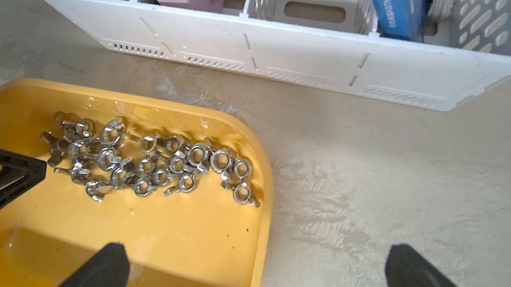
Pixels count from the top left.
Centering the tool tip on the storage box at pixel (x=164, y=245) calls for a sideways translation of 79 millimeters to the left.
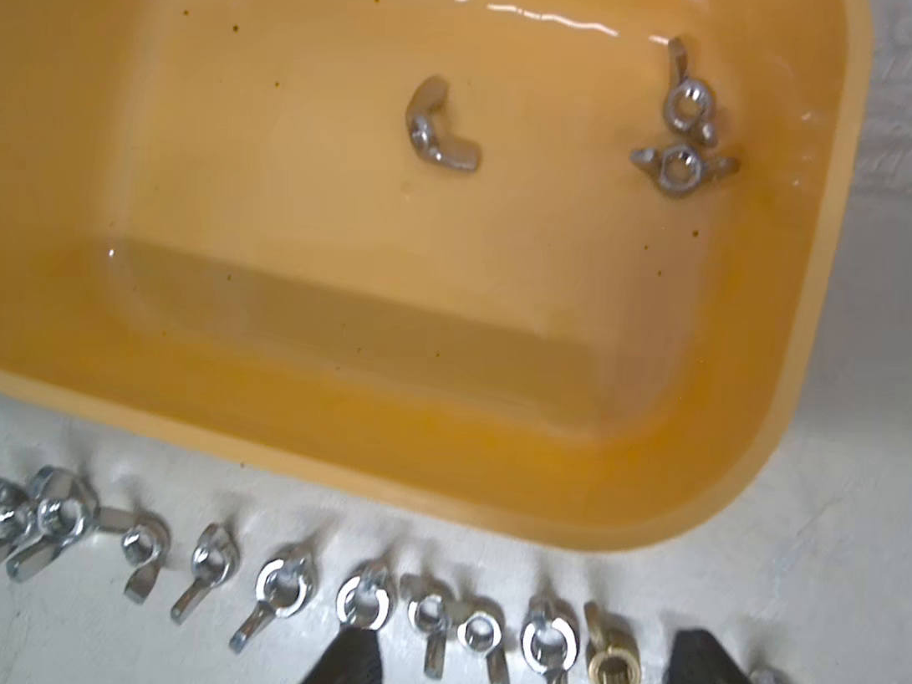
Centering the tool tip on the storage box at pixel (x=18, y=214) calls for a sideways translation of 164 millimeters to the left.
